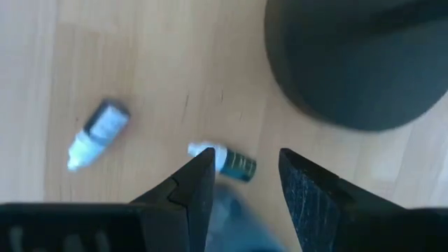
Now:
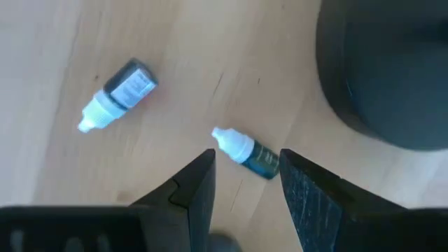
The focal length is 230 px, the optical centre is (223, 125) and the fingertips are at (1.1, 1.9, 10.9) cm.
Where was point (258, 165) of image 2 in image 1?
[233, 170]
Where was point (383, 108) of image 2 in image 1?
[336, 102]
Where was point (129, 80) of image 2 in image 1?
[104, 119]
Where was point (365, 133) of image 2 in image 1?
[331, 123]
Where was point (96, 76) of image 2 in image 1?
[76, 118]
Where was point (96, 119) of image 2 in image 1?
[81, 157]
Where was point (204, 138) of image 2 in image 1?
[181, 154]
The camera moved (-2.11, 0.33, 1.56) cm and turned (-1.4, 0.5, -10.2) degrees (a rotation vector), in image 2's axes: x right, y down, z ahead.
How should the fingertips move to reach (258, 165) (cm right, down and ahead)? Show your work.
In image 1: (233, 170)
Lens distortion: small
Corrected for the turn = (233, 170) rotated by (1.4, -0.5, 10.2) degrees = (223, 165)
Disparity in x = 223 - 258 = -35 px
Pixels from centre = 223 - 223 = 0 px
Depth = (focal length · move right - pixels from centre · move ahead) / disparity = (230 · (-2.11) - 0 · 1.56) / (-35) = (-485.3 - 0) / (-35) = -485.3 / (-35) = 13.9 cm
Right of the camera = (x - centre x) · depth / focal length = (258 - 223) · 13.9 / 230 = 2.1 cm
Down from the camera = (y - centre y) · depth / focal length = (165 - 125) · 13.9 / 230 = 2.4 cm
Offset = (right, down, depth) - fingertips = (2.1, 2.4, 13.9) - (1.1, 1.9, 10.9) = (1.0, 0.5, 3.0) cm
Would closing now pinch that exact spot? no
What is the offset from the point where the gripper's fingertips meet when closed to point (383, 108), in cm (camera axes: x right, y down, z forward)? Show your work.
In image 1: (336, 102)
Lens distortion: small
Corrected for the turn = (336, 102) rotated by (1.4, -0.5, 10.2) degrees = (336, 117)
Disparity in x = 336 - 383 = -47 px
Pixels from centre = 336 - 223 = 113 px
Depth = (focal length · move right - pixels from centre · move ahead) / disparity = (230 · (-2.11) - 113 · 1.56) / (-47) = (-485.3 - 176.28) / (-47) = -661.58 / (-47) = 14.1 cm
Right of the camera = (x - centre x) · depth / focal length = (383 - 223) · 14.1 / 230 = 9.8 cm
Down from the camera = (y - centre y) · depth / focal length = (108 - 125) · 14.1 / 230 = -1.0 cm
Offset = (right, down, depth) - fingertips = (9.8, -1.0, 14.1) - (1.1, 1.9, 10.9) = (8.7, -2.9, 3.2) cm
Would closing now pinch that exact spot? no
